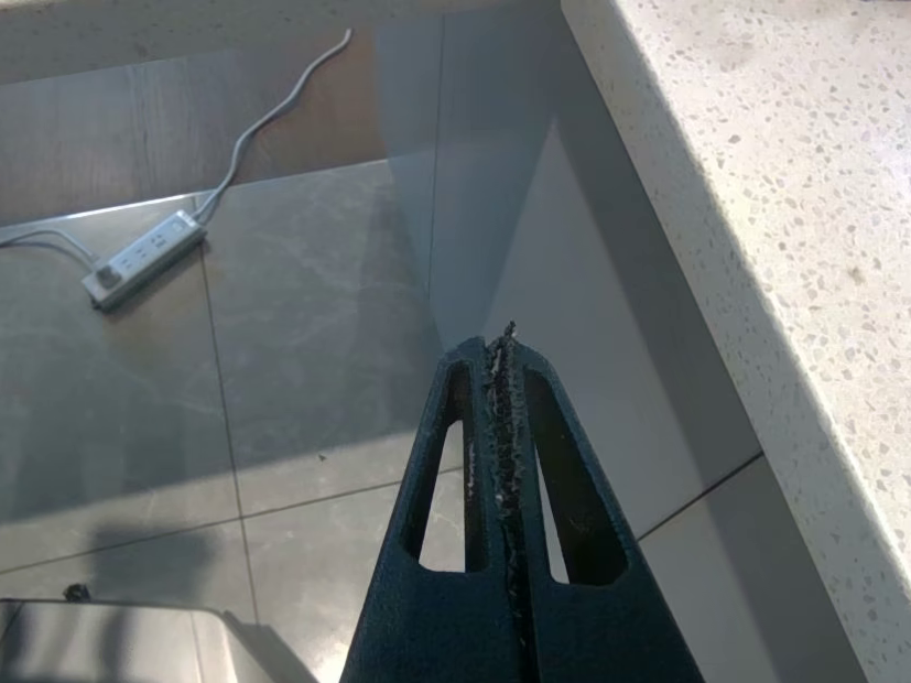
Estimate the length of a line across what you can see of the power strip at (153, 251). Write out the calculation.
Physical size ≈ 20.1 cm
Opposite edges: (91, 299), (194, 221)
Apparent size = √((194 - 91)² + (299 - 221)²) = 129 px
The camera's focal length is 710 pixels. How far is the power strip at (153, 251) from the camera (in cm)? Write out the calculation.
Depth = focal length × physical size / apparent size = 710 × 20.1 / 129 = 110.6 cm
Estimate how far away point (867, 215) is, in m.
0.248
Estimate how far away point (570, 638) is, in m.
0.077
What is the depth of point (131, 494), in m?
1.002
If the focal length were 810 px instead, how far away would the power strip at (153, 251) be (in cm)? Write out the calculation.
Depth = focal length × physical size / apparent size = 810 × 20.1 / 129 = 126.2 cm
